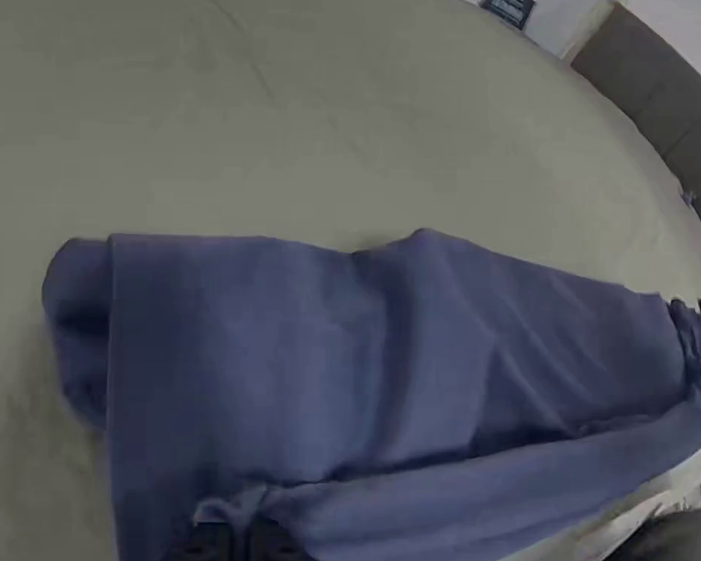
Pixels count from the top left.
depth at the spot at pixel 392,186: 24.8 centimetres
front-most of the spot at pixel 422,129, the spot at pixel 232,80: the spot at pixel 232,80
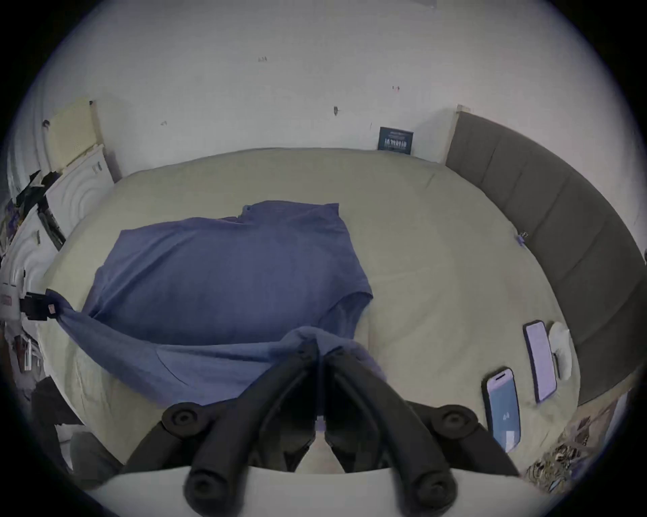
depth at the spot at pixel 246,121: 72.5 centimetres
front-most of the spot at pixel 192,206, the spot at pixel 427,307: the spot at pixel 427,307
